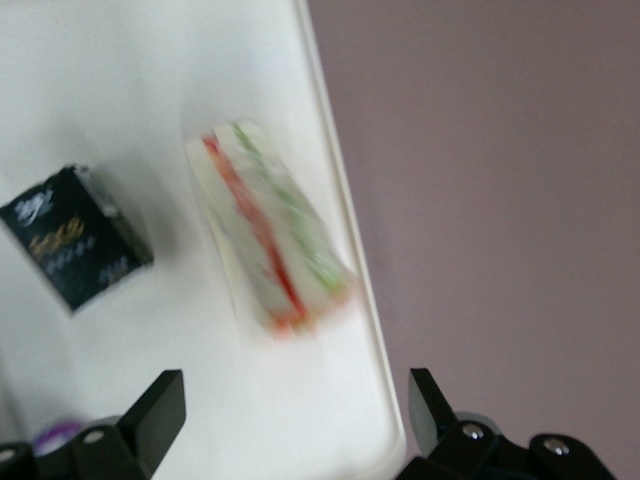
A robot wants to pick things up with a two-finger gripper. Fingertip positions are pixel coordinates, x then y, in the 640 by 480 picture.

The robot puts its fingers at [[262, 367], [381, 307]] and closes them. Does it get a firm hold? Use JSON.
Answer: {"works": false, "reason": "misses"}

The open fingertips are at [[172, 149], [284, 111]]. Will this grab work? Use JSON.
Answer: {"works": false, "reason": "slips"}

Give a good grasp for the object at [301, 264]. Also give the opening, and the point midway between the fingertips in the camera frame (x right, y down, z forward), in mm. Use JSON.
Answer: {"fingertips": [[206, 248], [322, 189]], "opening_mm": 82, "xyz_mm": [-37, -14, 244]}

